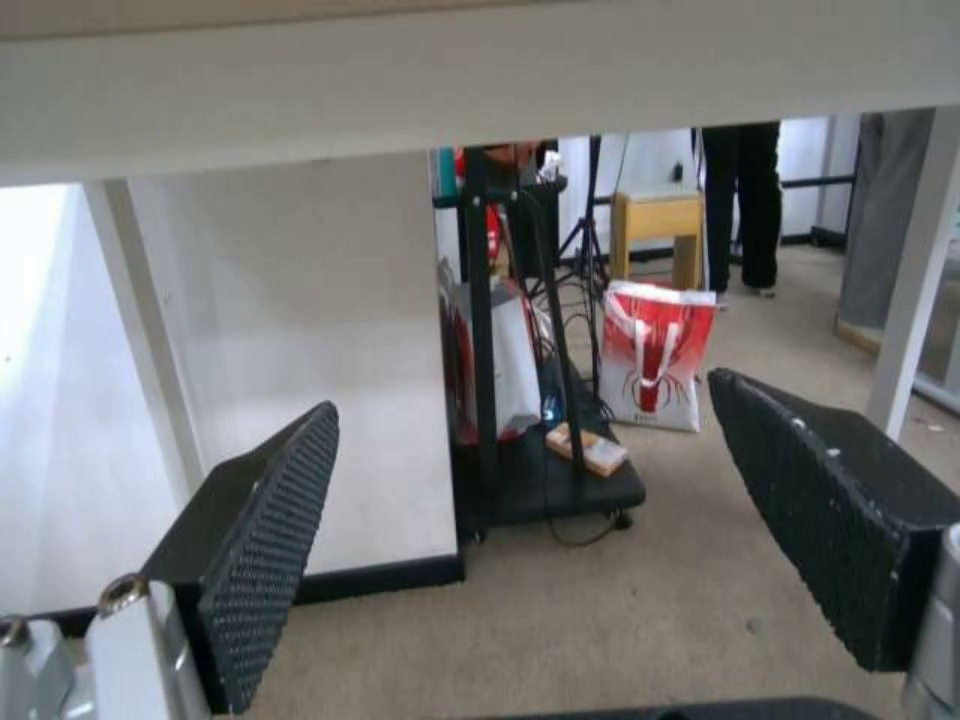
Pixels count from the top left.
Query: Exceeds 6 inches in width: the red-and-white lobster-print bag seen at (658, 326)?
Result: yep
